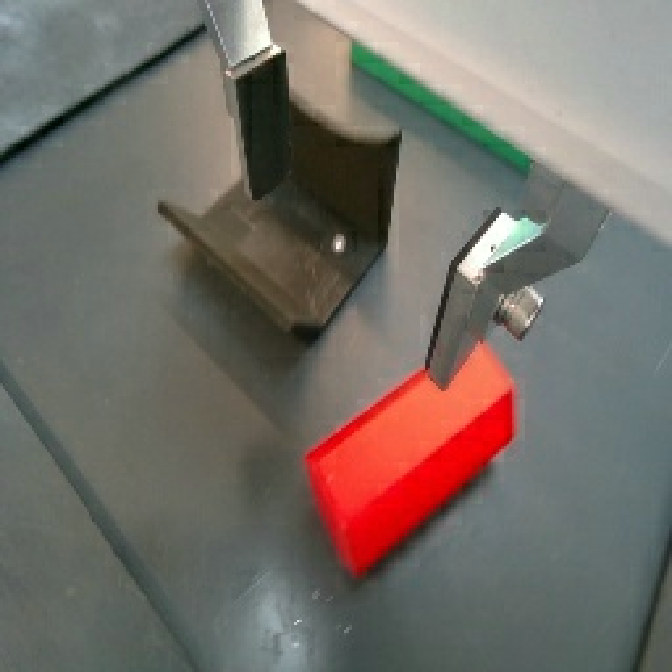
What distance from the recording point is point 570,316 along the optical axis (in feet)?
0.910

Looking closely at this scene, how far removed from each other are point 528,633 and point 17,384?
309 millimetres

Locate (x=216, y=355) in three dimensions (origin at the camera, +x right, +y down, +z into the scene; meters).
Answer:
(-0.072, 0.010, 0.263)

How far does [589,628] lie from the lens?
0.197 meters

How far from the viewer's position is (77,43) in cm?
36.7

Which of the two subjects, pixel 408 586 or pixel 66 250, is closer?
pixel 408 586

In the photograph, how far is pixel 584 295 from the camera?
28.5 cm

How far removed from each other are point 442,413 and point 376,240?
0.423 feet

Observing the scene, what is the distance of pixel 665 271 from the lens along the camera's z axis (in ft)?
0.967

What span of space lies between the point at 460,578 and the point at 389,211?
0.176m

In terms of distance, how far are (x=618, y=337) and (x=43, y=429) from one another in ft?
1.201

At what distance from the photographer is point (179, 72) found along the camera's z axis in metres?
0.402

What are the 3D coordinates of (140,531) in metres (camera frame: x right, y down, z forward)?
(-0.100, 0.078, 0.216)

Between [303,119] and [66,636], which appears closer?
[66,636]

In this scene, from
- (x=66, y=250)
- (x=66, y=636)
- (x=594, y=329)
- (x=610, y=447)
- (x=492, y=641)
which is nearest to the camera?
(x=66, y=636)

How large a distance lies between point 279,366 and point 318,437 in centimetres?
4.4

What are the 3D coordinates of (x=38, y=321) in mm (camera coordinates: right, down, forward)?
(-196, -7, 274)

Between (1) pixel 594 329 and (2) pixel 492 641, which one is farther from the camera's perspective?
(1) pixel 594 329

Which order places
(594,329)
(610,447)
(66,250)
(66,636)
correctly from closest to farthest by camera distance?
(66,636), (610,447), (594,329), (66,250)

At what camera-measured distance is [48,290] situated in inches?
11.25

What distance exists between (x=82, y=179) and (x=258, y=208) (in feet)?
0.502

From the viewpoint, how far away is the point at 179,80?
0.396m

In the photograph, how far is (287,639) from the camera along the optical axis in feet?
0.642
